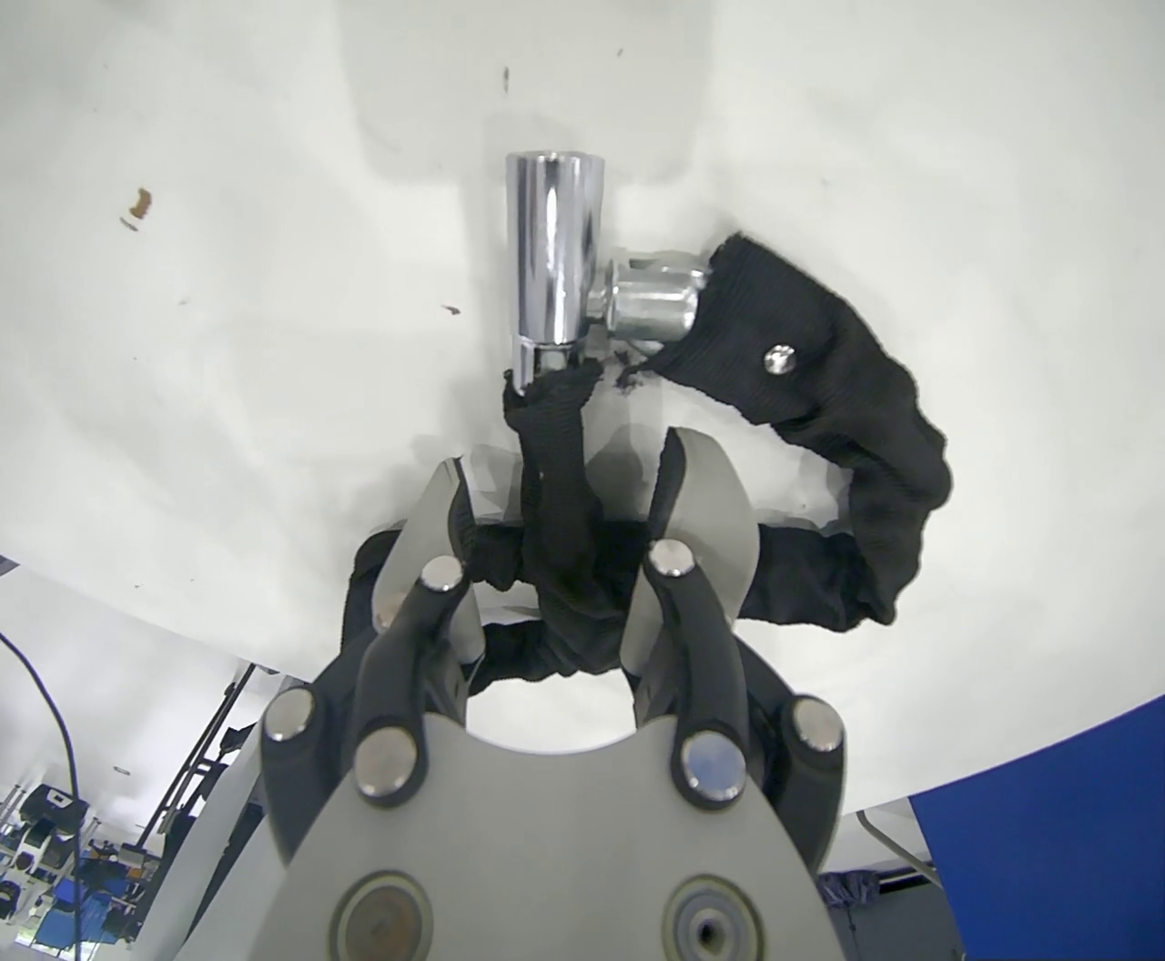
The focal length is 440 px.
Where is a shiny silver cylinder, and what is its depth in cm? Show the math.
Position in the image: (552, 191)
Edges: (555, 152), (555, 368)
Span in the image = 368 − 152 = 216 px
Physical span ≈ 4.0 cm
Depth = focal length × physical span / span in the image = 440 × 4.0 / 216 = 8.1 cm
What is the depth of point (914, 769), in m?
0.277
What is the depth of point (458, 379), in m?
0.120
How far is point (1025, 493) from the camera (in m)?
0.134
